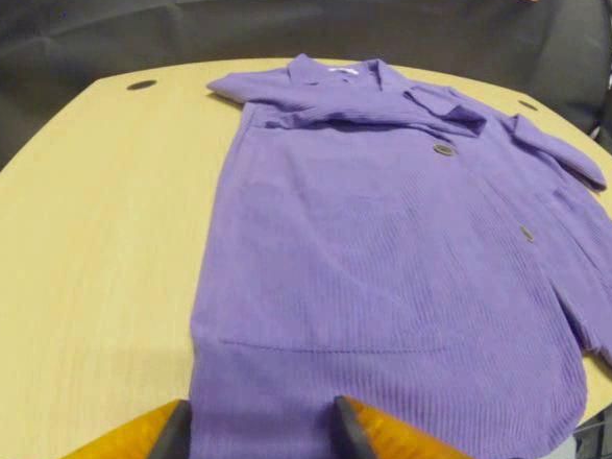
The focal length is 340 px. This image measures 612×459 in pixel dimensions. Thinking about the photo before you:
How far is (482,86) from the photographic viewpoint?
2.242 ft

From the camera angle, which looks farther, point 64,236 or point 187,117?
point 187,117

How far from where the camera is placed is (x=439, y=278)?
21.7cm

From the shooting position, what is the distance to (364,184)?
291 mm

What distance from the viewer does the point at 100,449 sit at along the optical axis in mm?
74

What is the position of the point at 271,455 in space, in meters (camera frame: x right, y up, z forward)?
(-0.013, -0.120, 0.123)

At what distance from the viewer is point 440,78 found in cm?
65.0

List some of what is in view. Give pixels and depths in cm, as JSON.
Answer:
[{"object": "wooden table", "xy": [69, 272], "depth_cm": 20.5}, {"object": "purple ribbed button-front garment", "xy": [392, 262], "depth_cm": 22.4}]

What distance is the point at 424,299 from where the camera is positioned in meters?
0.202

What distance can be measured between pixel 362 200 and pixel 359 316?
121mm

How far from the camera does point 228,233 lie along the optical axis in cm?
23.9

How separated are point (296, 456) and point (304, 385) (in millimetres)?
43

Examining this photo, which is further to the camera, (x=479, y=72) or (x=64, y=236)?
(x=479, y=72)

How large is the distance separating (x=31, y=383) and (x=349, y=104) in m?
0.446

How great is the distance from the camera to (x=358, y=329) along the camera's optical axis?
182mm

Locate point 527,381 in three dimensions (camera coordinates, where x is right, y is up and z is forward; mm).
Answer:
(144, -100, 155)

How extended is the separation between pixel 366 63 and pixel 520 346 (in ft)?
1.960
